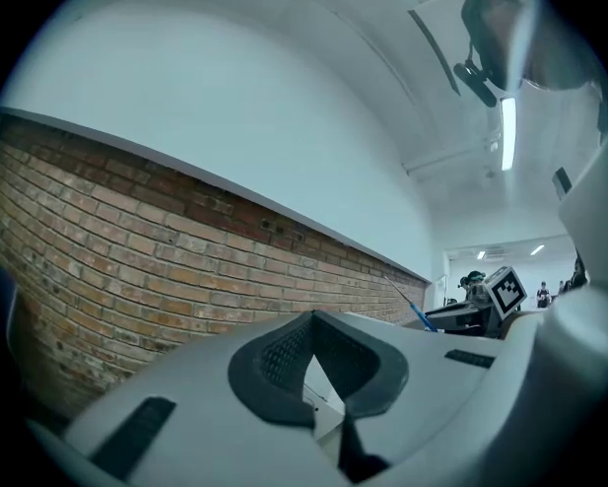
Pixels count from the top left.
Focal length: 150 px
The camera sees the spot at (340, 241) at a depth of 88.9cm.
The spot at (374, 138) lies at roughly 126.1cm from the camera.
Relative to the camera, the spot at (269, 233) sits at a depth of 68.7cm.
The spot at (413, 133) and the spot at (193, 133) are 252.0cm apart.
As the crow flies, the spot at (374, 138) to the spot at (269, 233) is 149.2cm.
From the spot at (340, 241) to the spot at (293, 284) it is 38.6cm.
